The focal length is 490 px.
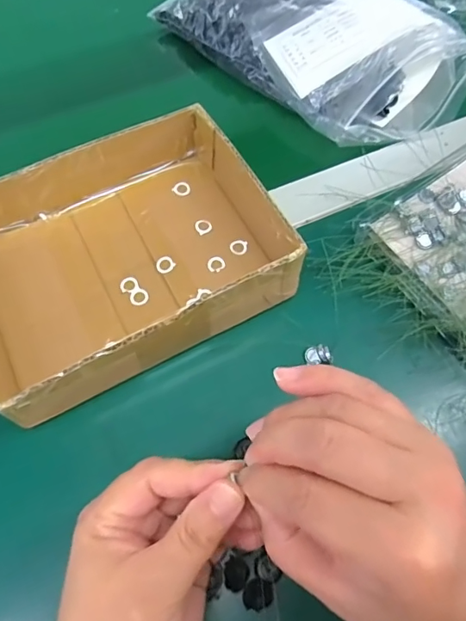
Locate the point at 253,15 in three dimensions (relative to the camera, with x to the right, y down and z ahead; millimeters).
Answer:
(19, -274, 431)

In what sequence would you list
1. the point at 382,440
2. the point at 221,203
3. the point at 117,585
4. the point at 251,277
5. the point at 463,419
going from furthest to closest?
1. the point at 221,203
2. the point at 463,419
3. the point at 251,277
4. the point at 117,585
5. the point at 382,440

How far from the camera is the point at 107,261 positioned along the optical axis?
364 mm

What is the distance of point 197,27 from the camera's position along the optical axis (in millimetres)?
452

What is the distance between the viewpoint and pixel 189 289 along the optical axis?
355mm

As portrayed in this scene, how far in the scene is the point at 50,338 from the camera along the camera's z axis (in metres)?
0.339

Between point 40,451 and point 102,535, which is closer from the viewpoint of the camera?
point 102,535

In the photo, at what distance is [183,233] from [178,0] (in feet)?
0.867

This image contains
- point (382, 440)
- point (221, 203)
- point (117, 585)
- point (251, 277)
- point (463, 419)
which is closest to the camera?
point (382, 440)

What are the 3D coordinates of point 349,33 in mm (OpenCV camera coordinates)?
(104, -247, 416)

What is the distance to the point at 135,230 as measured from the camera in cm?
37.5

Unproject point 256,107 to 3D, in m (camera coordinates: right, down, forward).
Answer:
(0.024, -0.208, 0.480)

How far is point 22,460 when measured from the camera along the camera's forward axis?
0.318 m

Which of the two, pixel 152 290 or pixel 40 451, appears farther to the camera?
pixel 152 290

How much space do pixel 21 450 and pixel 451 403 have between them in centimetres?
28.5

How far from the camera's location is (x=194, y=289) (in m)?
0.354

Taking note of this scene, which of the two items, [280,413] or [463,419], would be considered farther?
[463,419]

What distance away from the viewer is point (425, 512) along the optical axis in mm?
169

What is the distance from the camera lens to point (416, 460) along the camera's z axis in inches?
7.06

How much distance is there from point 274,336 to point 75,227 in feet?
0.578

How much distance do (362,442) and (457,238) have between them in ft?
0.784

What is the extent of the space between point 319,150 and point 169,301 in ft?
0.760

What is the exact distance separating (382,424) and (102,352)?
16.1 centimetres
